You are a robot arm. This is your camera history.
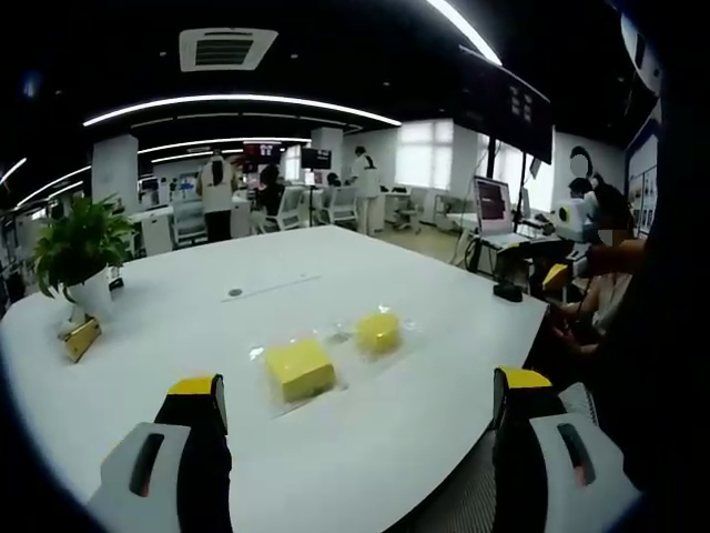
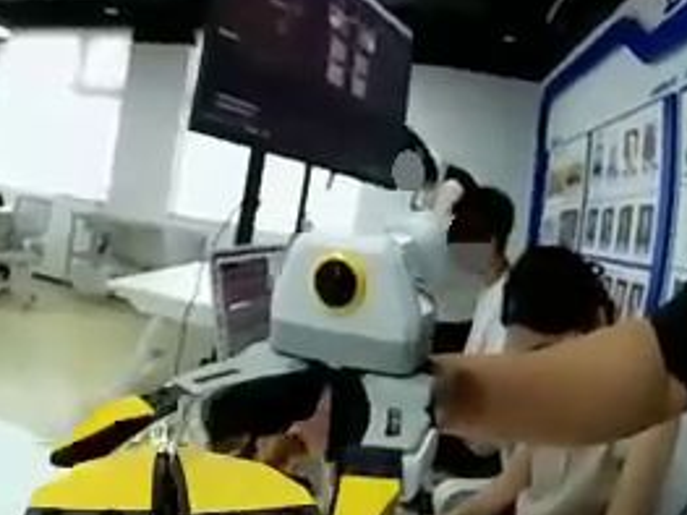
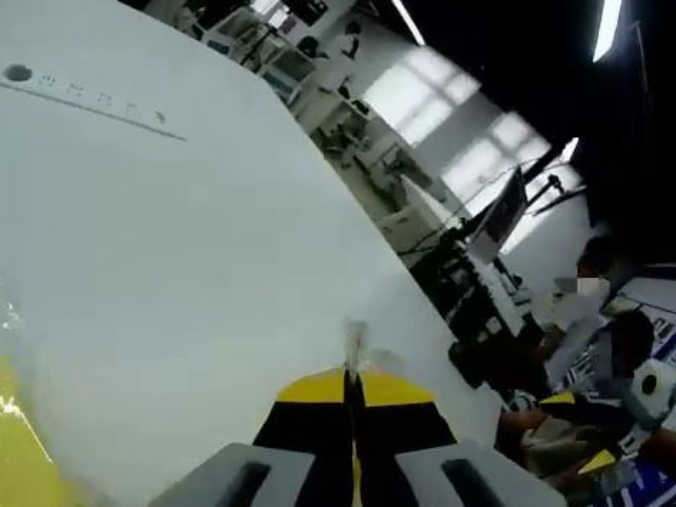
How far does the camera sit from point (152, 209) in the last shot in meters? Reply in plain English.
I'd estimate 0.22 metres.
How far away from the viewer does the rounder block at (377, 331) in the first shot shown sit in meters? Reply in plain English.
Around 0.40 metres.
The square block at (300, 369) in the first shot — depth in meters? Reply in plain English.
0.30 metres, roughly.
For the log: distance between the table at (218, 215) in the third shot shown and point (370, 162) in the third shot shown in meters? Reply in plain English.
4.93 metres or so.
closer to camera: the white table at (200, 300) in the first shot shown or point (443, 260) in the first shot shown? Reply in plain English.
The white table at (200, 300) in the first shot shown is closer.
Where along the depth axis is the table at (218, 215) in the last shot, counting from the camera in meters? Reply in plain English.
Looks like 0.29 metres.
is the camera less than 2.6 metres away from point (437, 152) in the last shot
no
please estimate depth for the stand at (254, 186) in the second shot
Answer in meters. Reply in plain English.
That's 0.98 metres.
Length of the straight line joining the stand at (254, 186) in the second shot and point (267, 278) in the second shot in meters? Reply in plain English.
Looks like 0.17 metres.
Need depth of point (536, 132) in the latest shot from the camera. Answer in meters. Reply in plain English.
About 3.75 metres.
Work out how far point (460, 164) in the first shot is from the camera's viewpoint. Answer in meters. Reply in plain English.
Maybe 4.41 metres.
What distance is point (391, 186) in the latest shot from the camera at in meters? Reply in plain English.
Somewhere near 4.78 metres.
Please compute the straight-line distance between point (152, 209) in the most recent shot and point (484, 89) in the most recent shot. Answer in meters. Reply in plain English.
That's roughly 5.36 metres.
